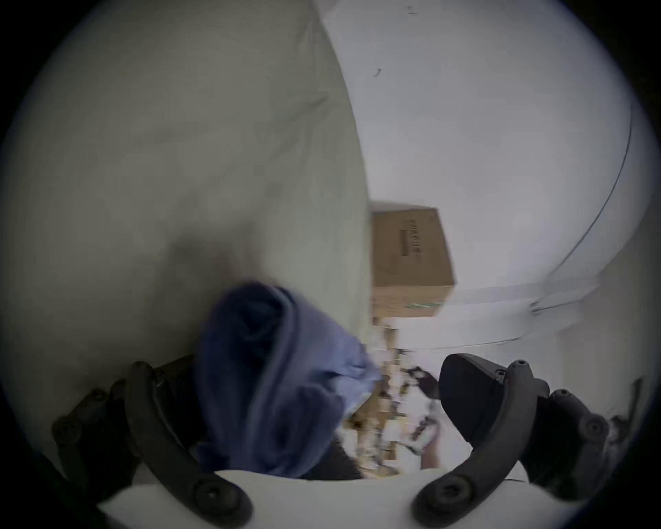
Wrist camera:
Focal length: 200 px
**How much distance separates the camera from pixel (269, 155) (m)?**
0.164 metres.

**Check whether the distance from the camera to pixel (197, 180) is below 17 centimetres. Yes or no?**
Yes.

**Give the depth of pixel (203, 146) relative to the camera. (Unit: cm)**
9.0 centimetres.

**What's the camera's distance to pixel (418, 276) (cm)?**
99.9 centimetres.

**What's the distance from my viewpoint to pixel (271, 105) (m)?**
0.157 metres.

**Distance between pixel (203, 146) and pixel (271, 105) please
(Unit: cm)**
11.8 centimetres.

